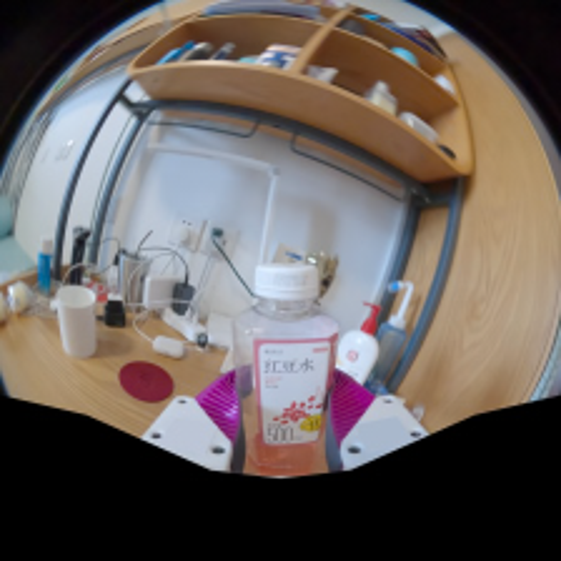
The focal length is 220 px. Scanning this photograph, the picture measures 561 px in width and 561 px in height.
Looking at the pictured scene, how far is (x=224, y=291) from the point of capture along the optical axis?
0.54 metres

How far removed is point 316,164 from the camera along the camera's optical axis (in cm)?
50.9

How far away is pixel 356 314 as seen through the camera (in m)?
0.59

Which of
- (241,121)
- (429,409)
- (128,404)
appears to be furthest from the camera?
(241,121)

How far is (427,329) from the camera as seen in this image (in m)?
0.38

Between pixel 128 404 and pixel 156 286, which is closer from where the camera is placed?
pixel 128 404

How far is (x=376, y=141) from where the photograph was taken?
34.0 centimetres

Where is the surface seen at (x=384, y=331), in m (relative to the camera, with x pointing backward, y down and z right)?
(-0.420, 0.110, 0.219)

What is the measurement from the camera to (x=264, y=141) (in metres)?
0.48

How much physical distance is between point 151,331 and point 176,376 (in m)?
0.14

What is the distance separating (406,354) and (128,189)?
2.683 feet

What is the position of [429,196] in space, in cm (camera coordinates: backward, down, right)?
(-41.2, -20.2, 36.0)

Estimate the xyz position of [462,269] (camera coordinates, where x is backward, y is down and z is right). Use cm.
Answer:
(-32.7, -2.1, 36.6)

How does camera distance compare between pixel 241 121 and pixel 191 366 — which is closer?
pixel 191 366

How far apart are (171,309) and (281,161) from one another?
44.2 centimetres

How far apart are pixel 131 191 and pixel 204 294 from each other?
367 mm

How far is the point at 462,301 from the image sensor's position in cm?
30.9

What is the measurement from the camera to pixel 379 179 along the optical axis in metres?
0.50

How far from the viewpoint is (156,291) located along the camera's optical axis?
40.2 cm

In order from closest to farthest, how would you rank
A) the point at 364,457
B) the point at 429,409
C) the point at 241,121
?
the point at 364,457, the point at 429,409, the point at 241,121

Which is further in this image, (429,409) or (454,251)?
(454,251)

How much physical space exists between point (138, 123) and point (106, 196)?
0.767 ft

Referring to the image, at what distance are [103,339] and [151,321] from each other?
5.44 inches
